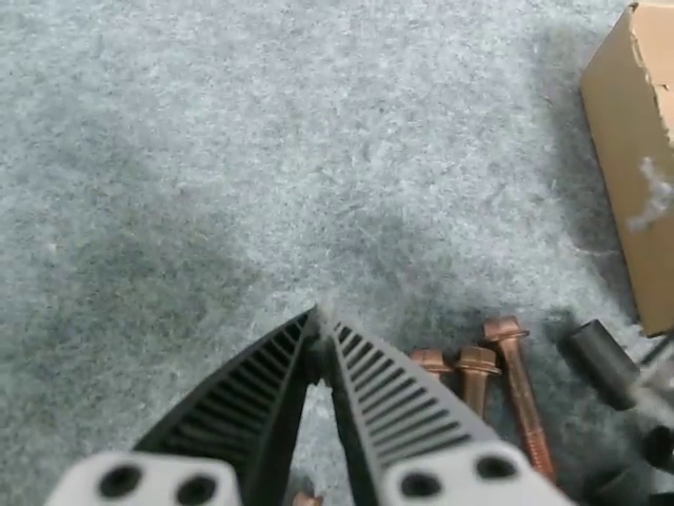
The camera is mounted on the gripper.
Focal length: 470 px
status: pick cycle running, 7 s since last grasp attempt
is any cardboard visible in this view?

Yes, there's some brown cardboard at the upper right.

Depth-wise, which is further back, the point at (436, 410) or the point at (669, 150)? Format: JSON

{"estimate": "point at (669, 150)"}

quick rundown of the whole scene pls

The gripper's ribbed black fingers come in from the bottom over a mottled grey surface, with their tips together. Several copper-coloured bolts lie to the right of the fingers, next to some dark cylindrical parts. A cardboard box is at the upper right, and the left side of the surface is mostly clear.

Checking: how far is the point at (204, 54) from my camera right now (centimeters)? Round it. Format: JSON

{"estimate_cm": 26}

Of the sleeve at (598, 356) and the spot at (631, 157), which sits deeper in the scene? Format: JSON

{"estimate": "spot at (631, 157)"}

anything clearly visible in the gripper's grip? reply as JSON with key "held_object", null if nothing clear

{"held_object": null}

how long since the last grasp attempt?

It's been 7 s since the last grasp attempt.

